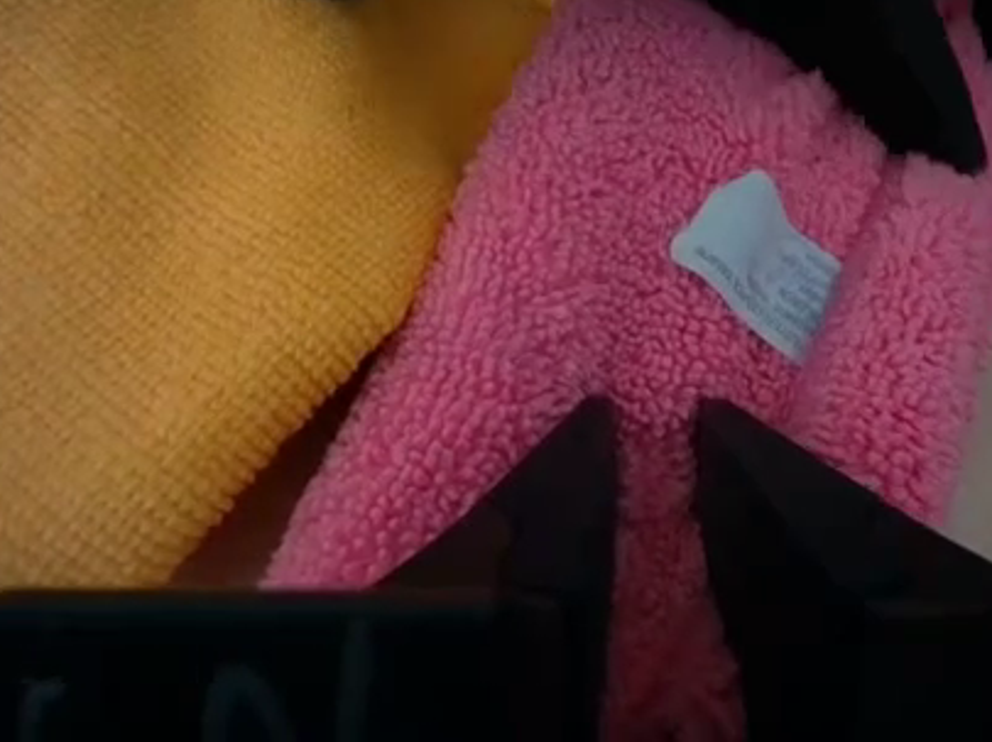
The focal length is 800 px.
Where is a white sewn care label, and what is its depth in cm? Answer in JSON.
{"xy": [740, 243], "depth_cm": 11.8}
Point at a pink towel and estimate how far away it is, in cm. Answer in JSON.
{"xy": [657, 106], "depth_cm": 12.5}
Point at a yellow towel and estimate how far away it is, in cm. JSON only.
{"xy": [140, 140], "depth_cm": 10.2}
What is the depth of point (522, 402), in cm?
10.2
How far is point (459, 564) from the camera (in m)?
0.062
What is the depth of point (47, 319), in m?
0.092
